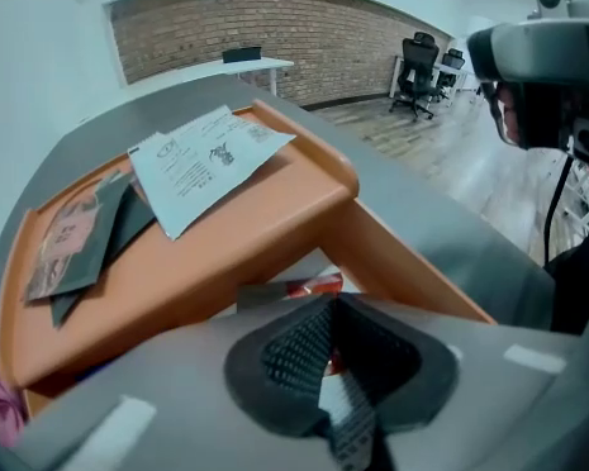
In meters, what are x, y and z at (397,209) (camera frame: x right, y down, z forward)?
(0.097, -0.023, 0.163)

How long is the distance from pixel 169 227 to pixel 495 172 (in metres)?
2.397

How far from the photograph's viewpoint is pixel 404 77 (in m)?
1.482

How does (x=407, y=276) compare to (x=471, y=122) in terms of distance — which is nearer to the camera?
(x=407, y=276)

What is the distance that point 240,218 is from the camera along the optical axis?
0.282ft

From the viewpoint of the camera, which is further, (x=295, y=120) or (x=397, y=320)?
(x=295, y=120)

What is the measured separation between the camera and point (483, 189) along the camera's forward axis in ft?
3.583

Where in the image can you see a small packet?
(303, 288)

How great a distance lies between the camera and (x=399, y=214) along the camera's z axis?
6.30 inches

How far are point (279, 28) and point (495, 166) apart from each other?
258.0 centimetres

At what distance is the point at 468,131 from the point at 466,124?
28.4cm

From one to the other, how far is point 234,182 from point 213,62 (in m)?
1.490

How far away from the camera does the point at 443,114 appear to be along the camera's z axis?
1909mm

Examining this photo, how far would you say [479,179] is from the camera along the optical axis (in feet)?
3.808

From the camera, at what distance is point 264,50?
1204mm

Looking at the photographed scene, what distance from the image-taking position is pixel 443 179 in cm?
119.1

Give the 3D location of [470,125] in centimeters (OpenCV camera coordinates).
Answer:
(252.5, -153.5, 173.9)

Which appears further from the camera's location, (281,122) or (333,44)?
(333,44)
